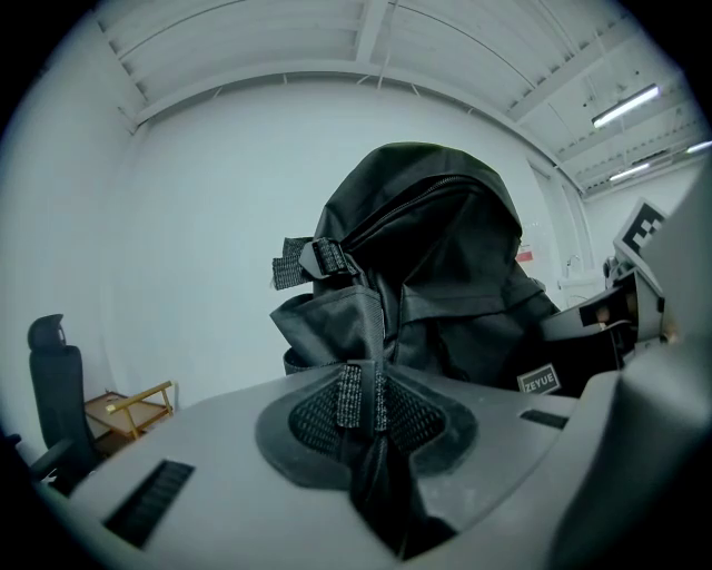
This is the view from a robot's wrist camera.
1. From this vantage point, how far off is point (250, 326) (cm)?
Around 62.1 cm
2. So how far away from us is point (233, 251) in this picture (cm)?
Around 62.6 cm
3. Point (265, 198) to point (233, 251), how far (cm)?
Around 28.0 cm
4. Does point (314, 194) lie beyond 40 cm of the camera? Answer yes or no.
Yes
